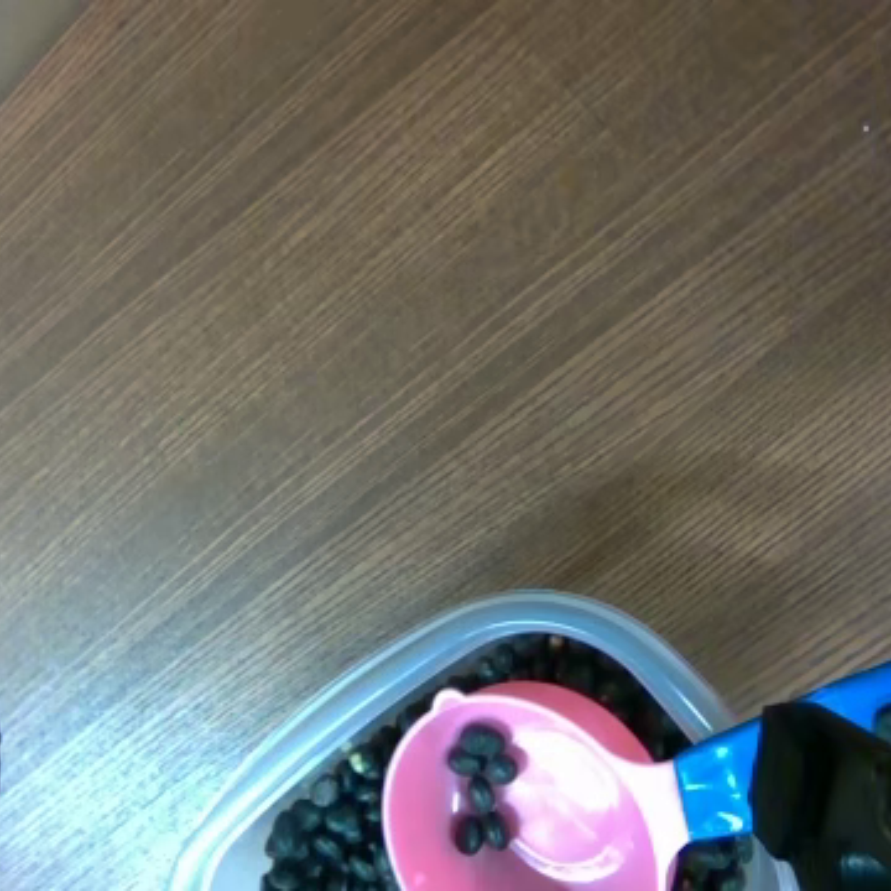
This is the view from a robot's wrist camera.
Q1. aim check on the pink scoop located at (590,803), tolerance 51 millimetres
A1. No

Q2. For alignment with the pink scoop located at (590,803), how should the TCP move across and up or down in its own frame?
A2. Right: 49 millimetres, down: 90 millimetres

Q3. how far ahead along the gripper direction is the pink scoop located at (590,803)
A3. 71 millimetres

